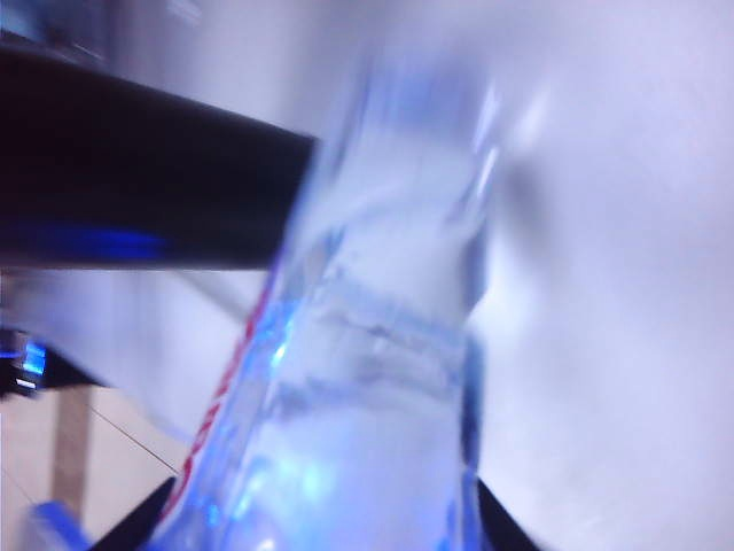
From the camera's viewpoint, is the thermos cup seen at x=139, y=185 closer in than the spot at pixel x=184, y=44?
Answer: yes
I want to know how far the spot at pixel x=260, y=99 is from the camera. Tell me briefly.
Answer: Close to 28.2 centimeters.
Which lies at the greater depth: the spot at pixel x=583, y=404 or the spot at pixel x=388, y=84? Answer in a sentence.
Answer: The spot at pixel x=388, y=84, it's more distant.
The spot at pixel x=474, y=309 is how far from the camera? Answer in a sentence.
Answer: That's 21.1 centimeters.
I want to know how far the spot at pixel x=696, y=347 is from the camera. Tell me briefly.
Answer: 16.7 centimeters or so.
